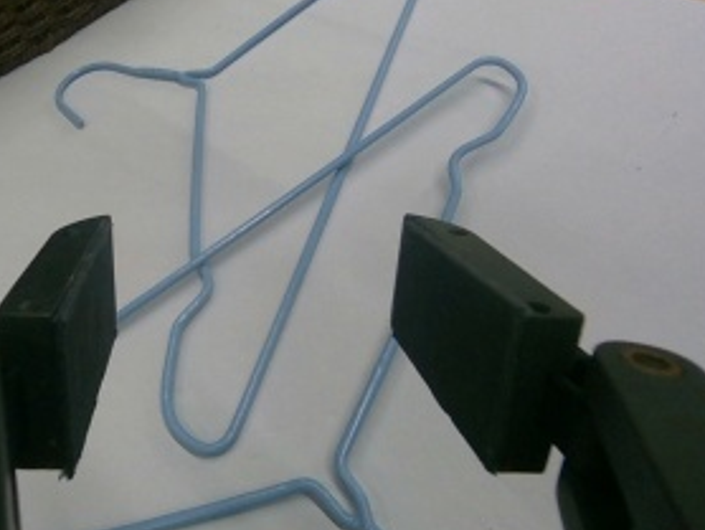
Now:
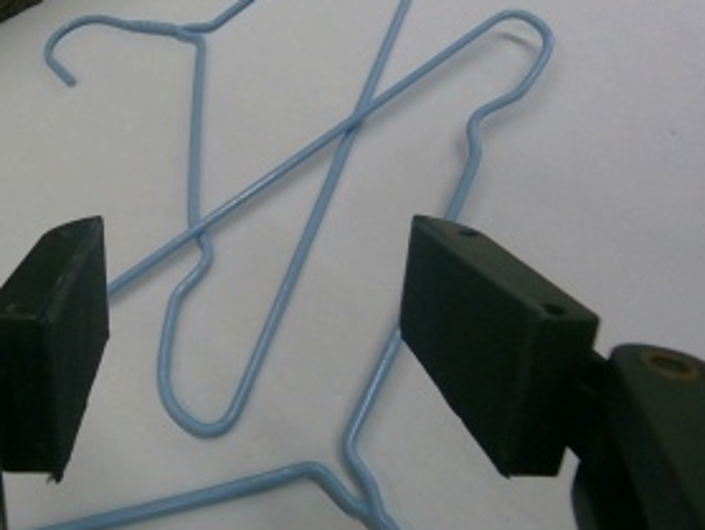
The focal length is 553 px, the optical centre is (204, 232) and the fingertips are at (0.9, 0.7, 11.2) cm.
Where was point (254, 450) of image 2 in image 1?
[252, 468]
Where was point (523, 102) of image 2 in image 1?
[500, 142]
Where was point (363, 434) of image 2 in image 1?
[355, 451]
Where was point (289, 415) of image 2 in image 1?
[285, 435]
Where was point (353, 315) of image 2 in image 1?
[345, 340]
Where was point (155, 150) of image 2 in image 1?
[159, 188]
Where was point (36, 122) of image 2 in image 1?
[47, 162]
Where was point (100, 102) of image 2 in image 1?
[107, 143]
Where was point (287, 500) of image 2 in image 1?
[283, 516]
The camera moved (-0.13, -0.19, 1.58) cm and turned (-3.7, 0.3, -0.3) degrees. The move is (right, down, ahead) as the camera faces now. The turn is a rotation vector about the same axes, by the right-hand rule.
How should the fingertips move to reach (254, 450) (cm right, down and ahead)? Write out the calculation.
Same point in image 1: (252, 468)
Lens distortion: small
Without the rotation = (252, 468) rotated by (3.7, -0.3, 0.3) degrees = (247, 427)
Parallax in y = 427 − 450 = -23 px
Pixels from centre = 427 − 232 = 195 px
Depth = (focal length × move down − pixels from centre × move ahead) / parallax = (553 × (-0.19) − 195 × 1.58) / (-23) = (-105.07 − 308.1) / (-23) = -413.17 / (-23) = 18.0 cm
Right of the camera = (x − centre x) × depth / focal length = (254 − 204) × 18.0 / 553 = 1.6 cm
Down from the camera = (y − centre y) × depth / focal length = (450 − 232) × 18.0 / 553 = 7.1 cm
Offset = (right, down, depth) − fingertips = (1.6, 7.1, 18.0) − (0.9, 0.7, 11.2) = (0.7, 6.4, 6.8) cm
Would the fingertips close on that exact spot? no
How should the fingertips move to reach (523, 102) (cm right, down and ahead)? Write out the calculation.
Same point in image 1: (500, 142)
Lens distortion: small, but the point shifts too little to triangulate reliably
Estimated depth ≈ 23.7 cm
Right of the camera = (x − centre x) × depth / focal length = (523 − 204) × 23.7 / 553 = 13.7 cm
Down from the camera = (y − centre y) × depth / focal length = (102 − 232) × 23.7 / 553 = -5.6 cm
Offset = (right, down, depth) − fingertips = (13.7, -5.6, 23.7) − (0.9, 0.7, 11.2) = (12.8, -6.3, 12.5) cm
Would the fingertips close on that exact spot? no
